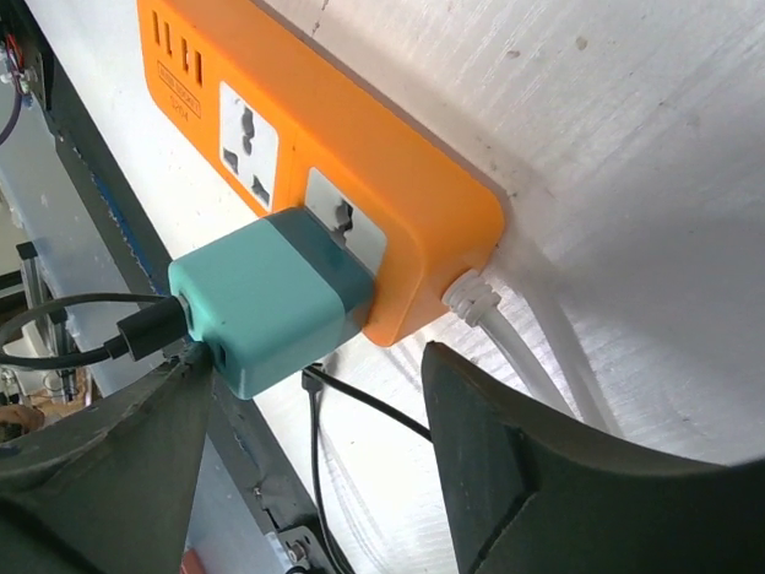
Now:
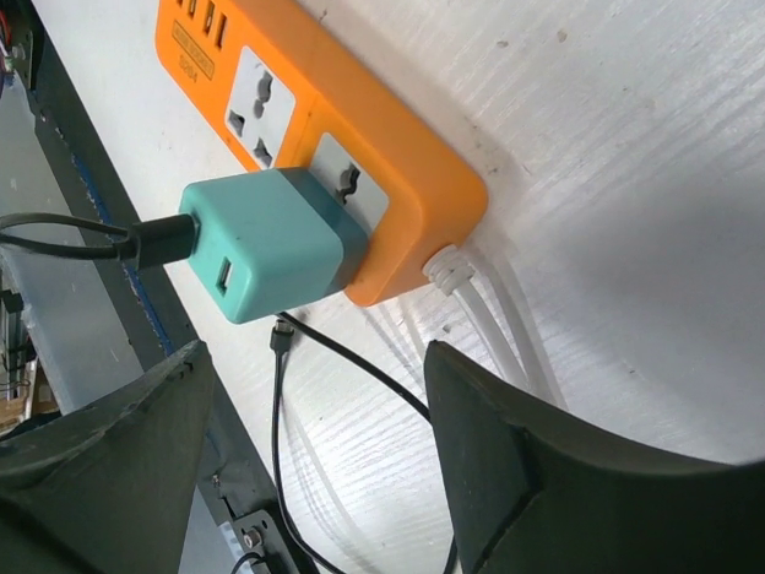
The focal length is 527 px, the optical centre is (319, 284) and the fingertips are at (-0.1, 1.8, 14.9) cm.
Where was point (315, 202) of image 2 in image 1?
[309, 252]
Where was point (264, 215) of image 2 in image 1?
[252, 283]
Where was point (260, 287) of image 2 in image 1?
[258, 369]
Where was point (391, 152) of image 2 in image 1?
[380, 185]
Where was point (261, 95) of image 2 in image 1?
[247, 130]
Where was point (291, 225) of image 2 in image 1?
[282, 288]
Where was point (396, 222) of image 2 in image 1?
[398, 261]
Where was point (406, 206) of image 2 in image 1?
[405, 243]
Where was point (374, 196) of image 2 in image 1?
[370, 235]
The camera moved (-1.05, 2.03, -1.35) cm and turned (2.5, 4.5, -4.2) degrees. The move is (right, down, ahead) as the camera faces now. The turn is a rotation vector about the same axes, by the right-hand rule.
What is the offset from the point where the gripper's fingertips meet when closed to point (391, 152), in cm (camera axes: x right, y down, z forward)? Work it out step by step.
In image 1: (380, 185)
Lens distortion: small
With the camera's turn undone = (380, 185) rotated by (-2.5, -4.5, 4.2) degrees = (344, 212)
Disparity in y = 212 - 152 = 60 px
Pixels from centre = 212 - 284 = -72 px
Depth = (focal length * move down - pixels from centre * move ahead) / disparity = (527 * 2.03 - (-72) * (-1.35)) / 60 = (1069.81 - 97.2) / 60 = 972.61 / 60 = 16.2 cm
Right of the camera = (x - centre x) * depth / focal length = (391 - 319) * 16.2 / 527 = 2.2 cm
Down from the camera = (y - centre y) * depth / focal length = (152 - 284) * 16.2 / 527 = -4.1 cm
Offset = (right, down, depth) - fingertips = (2.2, -4.1, 16.2) - (-0.1, 1.8, 14.9) = (2.3, -5.9, 1.3) cm
If I closed now, would that point be between the fingertips? no
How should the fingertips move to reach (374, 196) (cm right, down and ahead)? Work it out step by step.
In image 1: (370, 235)
Lens distortion: small
With the camera's turn undone = (370, 235) rotated by (-2.5, -4.5, 4.2) degrees = (331, 261)
Disparity in y = 261 - 196 = 65 px
Pixels from centre = 261 - 284 = -23 px
Depth = (focal length * move down - pixels from centre * move ahead) / disparity = (527 * 2.03 - (-23) * (-1.35)) / 65 = (1069.81 - 31.05) / 65 = 1038.76 / 65 = 16.0 cm
Right of the camera = (x - centre x) * depth / focal length = (374 - 319) * 16.0 / 527 = 1.7 cm
Down from the camera = (y - centre y) * depth / focal length = (196 - 284) * 16.0 / 527 = -2.7 cm
Offset = (right, down, depth) - fingertips = (1.7, -2.7, 16.0) - (-0.1, 1.8, 14.9) = (1.8, -4.5, 1.1) cm
If I closed now, would that point be between the fingertips? no
